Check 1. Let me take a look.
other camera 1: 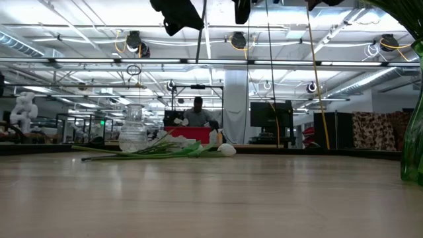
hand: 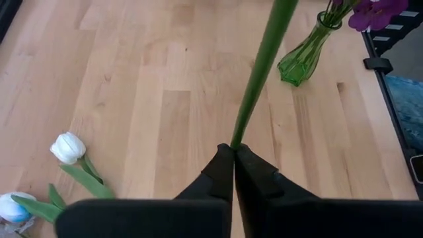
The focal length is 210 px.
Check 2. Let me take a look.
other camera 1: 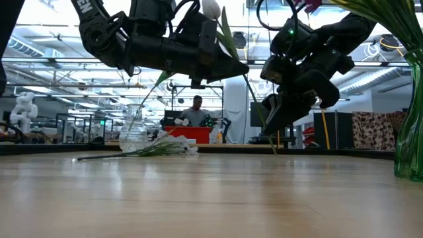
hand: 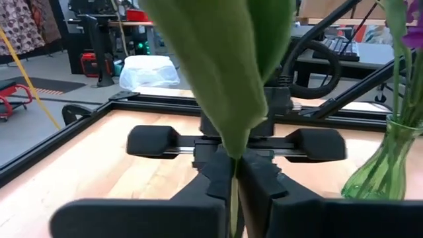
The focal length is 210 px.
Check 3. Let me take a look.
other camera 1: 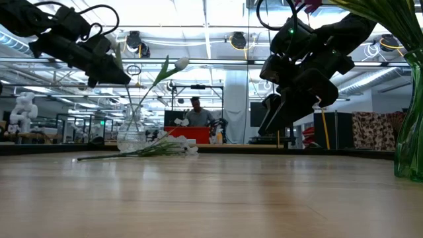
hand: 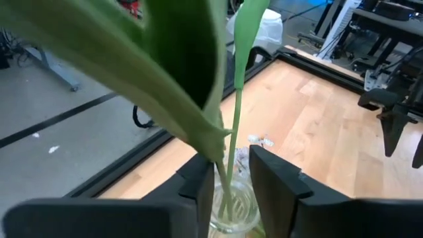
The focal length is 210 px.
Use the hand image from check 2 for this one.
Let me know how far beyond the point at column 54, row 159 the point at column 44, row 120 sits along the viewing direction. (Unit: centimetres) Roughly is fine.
The point at column 44, row 120 is farther by 196 centimeters.
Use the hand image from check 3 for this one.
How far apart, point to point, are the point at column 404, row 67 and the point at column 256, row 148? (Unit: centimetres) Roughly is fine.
approx 69 centimeters
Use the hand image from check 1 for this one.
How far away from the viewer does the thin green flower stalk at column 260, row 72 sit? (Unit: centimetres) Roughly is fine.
It's about 8 centimeters away.
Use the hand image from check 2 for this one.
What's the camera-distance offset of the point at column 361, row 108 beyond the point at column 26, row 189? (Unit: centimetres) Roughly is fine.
It's 24 centimeters deeper.
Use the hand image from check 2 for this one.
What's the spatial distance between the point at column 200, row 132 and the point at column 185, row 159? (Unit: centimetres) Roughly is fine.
9 centimeters
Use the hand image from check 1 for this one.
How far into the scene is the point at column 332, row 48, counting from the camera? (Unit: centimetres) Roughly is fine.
It's about 45 centimeters away.
